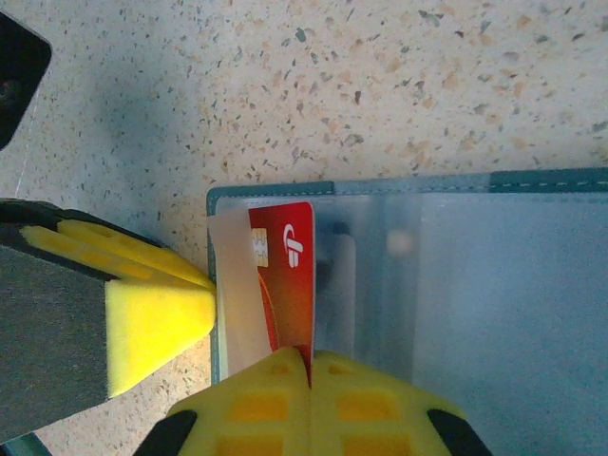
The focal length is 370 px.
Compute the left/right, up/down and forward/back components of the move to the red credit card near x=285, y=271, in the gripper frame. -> Left by 0.7 cm, up by 2.1 cm, forward by 1.3 cm
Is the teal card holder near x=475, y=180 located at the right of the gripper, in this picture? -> Yep
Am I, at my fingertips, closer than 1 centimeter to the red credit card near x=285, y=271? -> Nope
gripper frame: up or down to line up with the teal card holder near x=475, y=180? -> Up
